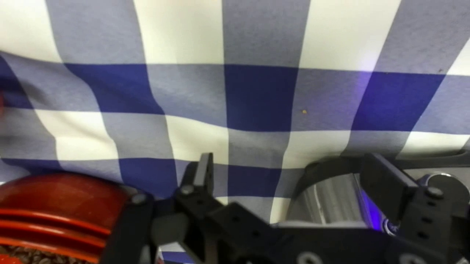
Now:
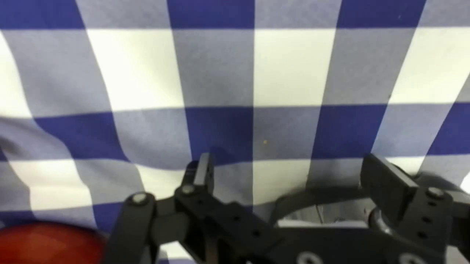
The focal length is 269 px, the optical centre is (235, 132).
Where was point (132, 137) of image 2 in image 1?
[166, 93]
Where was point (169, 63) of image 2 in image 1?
[214, 12]
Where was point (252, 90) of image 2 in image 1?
[300, 50]
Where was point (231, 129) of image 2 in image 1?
[270, 92]
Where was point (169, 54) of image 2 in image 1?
[215, 2]
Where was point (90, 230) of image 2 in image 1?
[115, 183]
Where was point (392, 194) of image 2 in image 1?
on the gripper
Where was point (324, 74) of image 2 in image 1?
[383, 36]
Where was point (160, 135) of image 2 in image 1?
[194, 93]
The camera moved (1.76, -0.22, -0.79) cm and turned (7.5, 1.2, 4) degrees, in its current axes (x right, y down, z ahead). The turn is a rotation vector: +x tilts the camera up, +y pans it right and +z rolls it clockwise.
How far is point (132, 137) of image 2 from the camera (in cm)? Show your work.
Same point in image 1: (166, 93)
Lens distortion: small
Without the rotation = (166, 93) rotated by (-7.5, -1.2, -4) degrees = (159, 133)
Parallax in x = 159 - 132 = 27 px
Pixels from centre = 159 - 235 = -76 px
Depth = (focal length * move right - pixels from centre * move ahead) / parallax = (269 * 1.76 - (-76) * (-0.79)) / 27 = (473.44 - 60.04) / 27 = 413.4 / 27 = 15.3 cm
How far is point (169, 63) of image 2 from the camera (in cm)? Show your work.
Same point in image 1: (214, 12)
Lens distortion: small
Without the rotation = (214, 12) rotated by (-7.5, -1.2, -4) degrees = (203, 54)
Parallax in x = 203 - 169 = 34 px
Pixels from centre = 203 - 235 = -32 px
Depth = (focal length * move right - pixels from centre * move ahead) / parallax = (269 * 1.76 - (-32) * (-0.79)) / 34 = (473.44 - 25.28) / 34 = 448.16 / 34 = 13.2 cm
